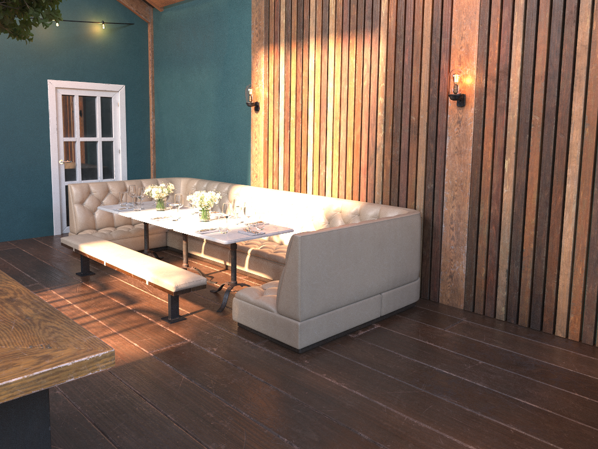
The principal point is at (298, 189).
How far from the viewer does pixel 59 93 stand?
7366mm

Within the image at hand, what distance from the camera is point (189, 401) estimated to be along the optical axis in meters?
3.01

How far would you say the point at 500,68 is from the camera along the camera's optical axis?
13.8ft

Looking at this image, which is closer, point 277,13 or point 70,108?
point 277,13

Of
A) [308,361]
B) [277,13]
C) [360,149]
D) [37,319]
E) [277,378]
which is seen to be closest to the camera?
[37,319]

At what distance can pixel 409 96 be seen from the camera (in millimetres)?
4843

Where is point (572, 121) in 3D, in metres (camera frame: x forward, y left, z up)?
(3.85, -2.04, 0.51)

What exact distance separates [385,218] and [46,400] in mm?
3191

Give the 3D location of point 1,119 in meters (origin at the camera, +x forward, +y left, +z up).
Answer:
(6.86, 3.95, 0.93)

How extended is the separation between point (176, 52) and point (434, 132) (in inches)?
181

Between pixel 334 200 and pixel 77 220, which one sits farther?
pixel 77 220

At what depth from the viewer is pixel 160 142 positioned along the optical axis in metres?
8.26

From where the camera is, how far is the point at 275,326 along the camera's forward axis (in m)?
3.75

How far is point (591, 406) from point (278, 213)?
11.8 feet

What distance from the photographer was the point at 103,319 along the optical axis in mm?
4253

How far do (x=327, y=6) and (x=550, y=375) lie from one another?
402 centimetres

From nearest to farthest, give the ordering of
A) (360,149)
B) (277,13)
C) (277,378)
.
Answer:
1. (277,378)
2. (360,149)
3. (277,13)

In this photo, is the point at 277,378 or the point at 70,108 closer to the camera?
the point at 277,378

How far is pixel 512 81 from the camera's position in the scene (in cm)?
415

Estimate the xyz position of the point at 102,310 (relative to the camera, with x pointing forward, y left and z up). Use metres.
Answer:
(4.45, 1.69, -1.04)

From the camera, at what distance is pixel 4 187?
6.96 m

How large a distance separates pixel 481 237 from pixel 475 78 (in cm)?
135

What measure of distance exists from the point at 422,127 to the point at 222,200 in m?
2.92
